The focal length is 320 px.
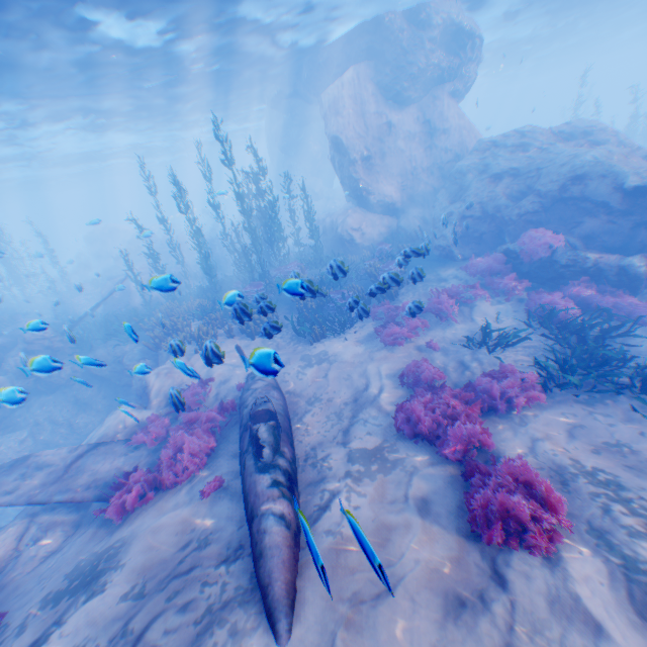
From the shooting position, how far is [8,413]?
15.4 meters

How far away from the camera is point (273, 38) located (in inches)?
698

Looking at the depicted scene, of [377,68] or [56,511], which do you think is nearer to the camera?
[56,511]

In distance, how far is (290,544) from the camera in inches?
174

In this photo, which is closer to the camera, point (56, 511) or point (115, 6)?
point (56, 511)

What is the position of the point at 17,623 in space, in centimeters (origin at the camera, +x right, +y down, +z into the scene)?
(-465, 456, 492)

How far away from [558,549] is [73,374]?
19.2 meters

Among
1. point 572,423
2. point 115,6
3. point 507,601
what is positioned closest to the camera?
point 507,601

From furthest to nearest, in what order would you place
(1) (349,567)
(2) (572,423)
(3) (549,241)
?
(3) (549,241)
(2) (572,423)
(1) (349,567)

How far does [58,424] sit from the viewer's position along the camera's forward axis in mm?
15398

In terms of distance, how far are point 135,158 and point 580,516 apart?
180ft

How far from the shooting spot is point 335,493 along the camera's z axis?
5664 mm

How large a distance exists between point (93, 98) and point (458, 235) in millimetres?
23285

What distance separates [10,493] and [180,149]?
4859cm

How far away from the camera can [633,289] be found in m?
9.87

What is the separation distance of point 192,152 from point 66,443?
47.6m

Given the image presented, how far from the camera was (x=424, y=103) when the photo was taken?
19.3 meters

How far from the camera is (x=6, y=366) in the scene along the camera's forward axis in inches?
576

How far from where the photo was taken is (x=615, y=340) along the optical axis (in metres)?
8.89

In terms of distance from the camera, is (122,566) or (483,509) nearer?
(483,509)

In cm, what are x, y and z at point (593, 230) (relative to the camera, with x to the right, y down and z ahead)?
(946, -324, 1132)

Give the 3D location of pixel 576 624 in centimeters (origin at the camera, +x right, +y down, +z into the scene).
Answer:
(249, 296, 318)

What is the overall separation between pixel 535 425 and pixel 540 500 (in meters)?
2.71
